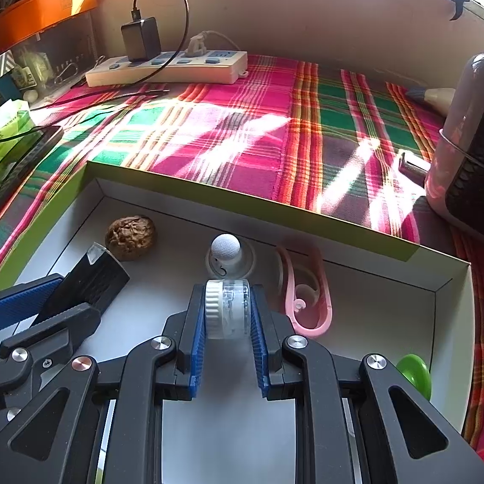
Seen from the camera, does reaching the green disc at pixel (x=416, y=374) from its left put the hand between the white ribbed cap at pixel (x=227, y=309) and the green disc at pixel (x=416, y=374)?
Yes

To move the green disc at pixel (x=416, y=374) onto the spot of the pink plastic loop clip at pixel (x=307, y=299) by the shortest path, which way does it go in the image, left or right?
Left

If a cloth were dragged sideways across the view toward the left, which would be the final one it met, the white ribbed cap at pixel (x=227, y=309) or the pink plastic loop clip at pixel (x=307, y=299)?
The white ribbed cap

